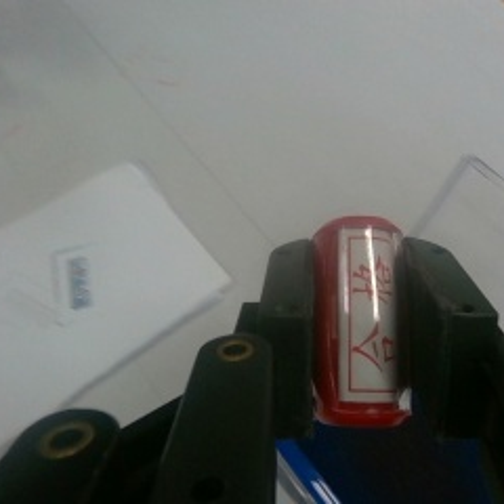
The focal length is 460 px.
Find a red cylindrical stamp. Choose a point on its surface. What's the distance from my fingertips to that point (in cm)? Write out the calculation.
Where the fingertips would meet: at (352, 286), depth ≈ 11.2 cm
Red cylindrical stamp: at (358, 387), depth ≈ 9.0 cm
Forward = object depth - fingertip depth = 9.0 - 11.2 = -2.2 cm
Right of the fingertips ≈ -0.1 cm
Down from the fingertips ≈ 1.8 cm
Distance = √(forward² + right² + down²) = √((-2.2)² + (-0.1)² + 1.8²) = 2.8 cm
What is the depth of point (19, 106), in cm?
29.7
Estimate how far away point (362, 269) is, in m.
0.10
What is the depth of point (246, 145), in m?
0.29
